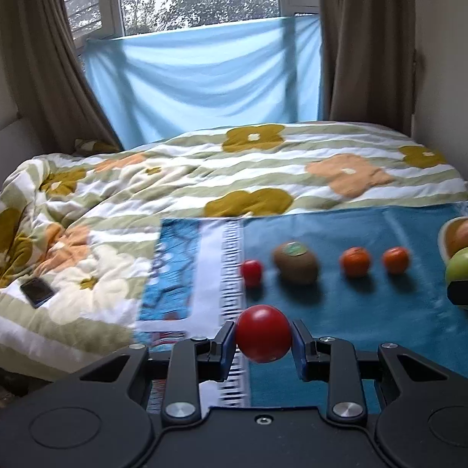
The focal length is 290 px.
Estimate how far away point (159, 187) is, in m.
0.919
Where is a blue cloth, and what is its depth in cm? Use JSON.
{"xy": [164, 85], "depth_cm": 127.1}
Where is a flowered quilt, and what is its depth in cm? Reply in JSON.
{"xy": [79, 224], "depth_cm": 82.6}
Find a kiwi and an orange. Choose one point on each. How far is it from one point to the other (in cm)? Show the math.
Kiwi: at (295, 261), depth ≈ 32.6 cm
Orange: at (354, 260), depth ≈ 33.2 cm
Difference across the image ≈ 7.4 cm
Depth difference = 33.2 − 32.6 = 0.6 cm
Total distance = √(difference across the image² + depth difference²) = √(7.4² + 0.6²) = 7.4 cm
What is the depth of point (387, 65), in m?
1.151
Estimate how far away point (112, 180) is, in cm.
95.6
